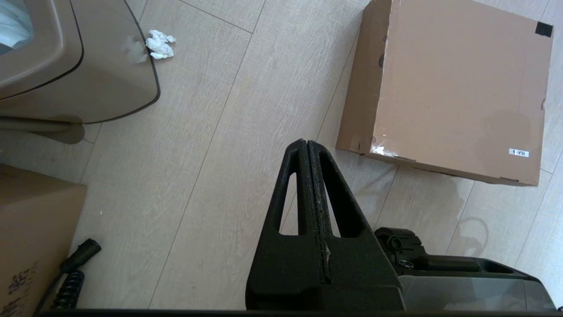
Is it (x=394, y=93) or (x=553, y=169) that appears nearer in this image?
(x=394, y=93)

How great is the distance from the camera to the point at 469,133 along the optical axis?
0.502m

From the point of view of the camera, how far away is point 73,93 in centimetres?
33.6

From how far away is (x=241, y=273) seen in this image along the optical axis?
2.043 ft

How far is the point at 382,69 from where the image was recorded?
472 millimetres

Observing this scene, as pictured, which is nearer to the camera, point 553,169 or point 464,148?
point 464,148

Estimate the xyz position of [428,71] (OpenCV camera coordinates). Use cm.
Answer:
(25.7, -15.6, 48.7)

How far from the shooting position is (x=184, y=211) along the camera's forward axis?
1.967 feet

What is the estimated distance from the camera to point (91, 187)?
0.573 meters

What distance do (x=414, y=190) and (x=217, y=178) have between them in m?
0.451

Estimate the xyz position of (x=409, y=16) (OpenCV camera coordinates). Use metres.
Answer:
(0.223, -0.246, 0.480)

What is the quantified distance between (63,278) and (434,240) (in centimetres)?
80.7

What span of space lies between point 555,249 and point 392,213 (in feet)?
1.573

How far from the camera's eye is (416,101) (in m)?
0.484

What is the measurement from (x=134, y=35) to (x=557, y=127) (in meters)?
0.990

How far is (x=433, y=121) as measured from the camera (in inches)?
19.26

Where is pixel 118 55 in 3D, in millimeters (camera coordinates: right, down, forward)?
(-210, -139, 373)

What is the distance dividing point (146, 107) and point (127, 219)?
0.765 ft

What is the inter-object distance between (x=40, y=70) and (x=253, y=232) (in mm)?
461

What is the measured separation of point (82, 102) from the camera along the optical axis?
38.8 centimetres
